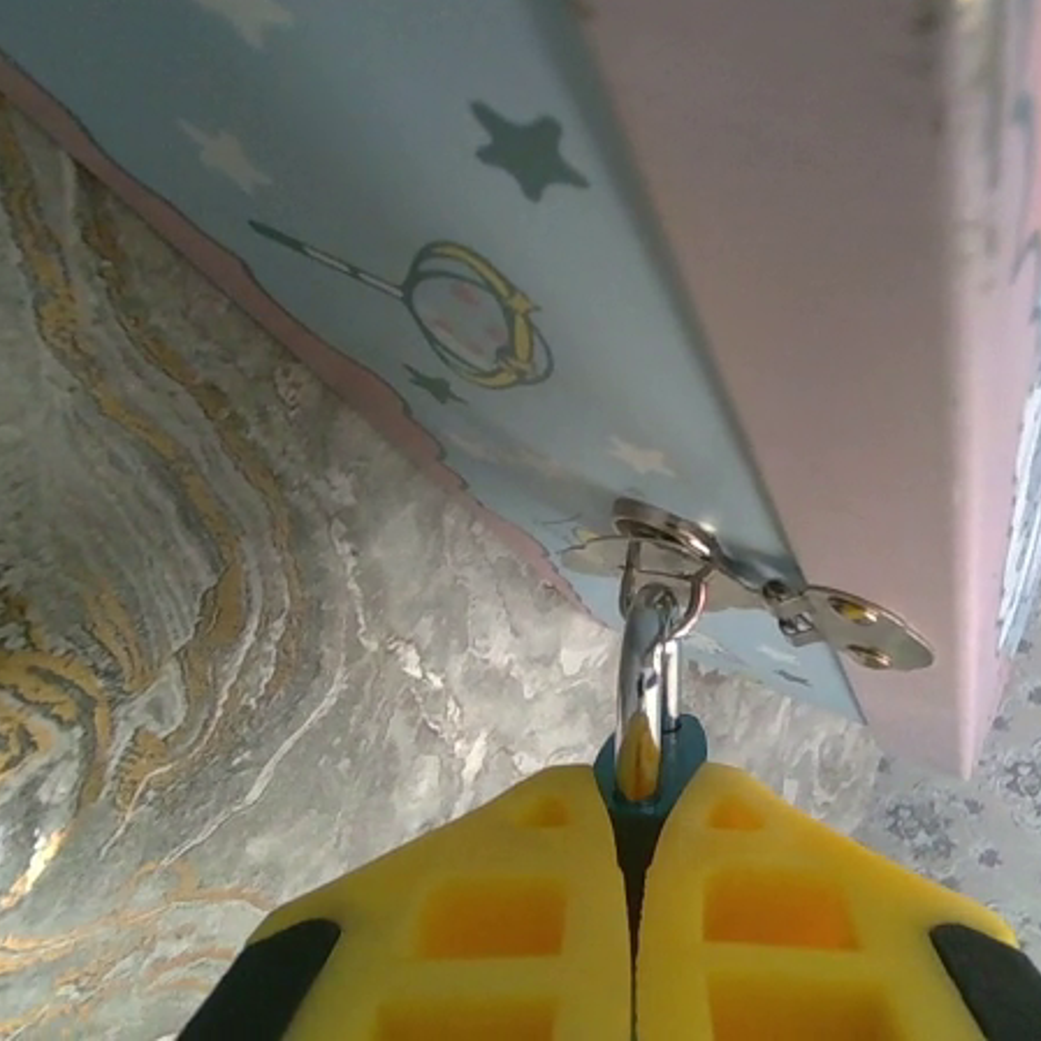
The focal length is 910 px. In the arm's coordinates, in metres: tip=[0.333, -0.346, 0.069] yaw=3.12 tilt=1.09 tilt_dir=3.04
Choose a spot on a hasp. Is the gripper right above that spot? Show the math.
Hasp: at (729, 580)
Spot straight below the gripper: (271, 668)
Gap right in the picture ≈ 0.031 m
Gap up in the picture ≈ 0.010 m
Picture right, in the arm's axes = (cos(yaw), sin(yaw)) = (cos(3.12), sin(3.12)) = (-1.000, 0.022)
Picture up, in the arm's axes = (-sin(yaw), cos(yaw)) = (-0.022, -1.000)
Move = gap right · picture right + gap up · picture up = 0.031 · (-1.000, 0.022) + 0.010 · (-0.022, -1.000) = (-0.031, -0.009) m
New position = tip + move = (0.333, -0.346) + (-0.031, -0.009) = (0.302, -0.355) m
Distance to move = √((-0.031)² + (-0.009)²) = 0.032 m
Lined up (within 0.02 m)? 0.032 ≥ 0.02, so no
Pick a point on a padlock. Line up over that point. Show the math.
Padlock: at (648, 729)
Spot straight below the gripper: (271, 668)
Gap right in the picture ≈ 0.003 m
Gap up in the picture ≈ 0.011 m (as if seen from straight overhead; perspective puts the point's pixel below the landing spot)
Picture right, in the arm's axes = (cos(yaw), sin(yaw)) = (cos(3.12), sin(3.12)) = (-1.000, 0.022)
Picture up, in the arm's axes = (-sin(yaw), cos(yaw)) = (-0.022, -1.000)
Move = gap right · picture right + gap up · picture up = 0.003 · (-1.000, 0.022) + 0.011 · (-0.022, -1.000) = (-0.003, -0.011) m
New position = tip + move = (0.333, -0.346) + (-0.003, -0.011) = (0.330, -0.357) m
Distance to move = √((-0.003)² + (-0.011)²) = 0.011 m
Lined up before the move (within 0.02 m)? 0.011 < 0.02, so yes
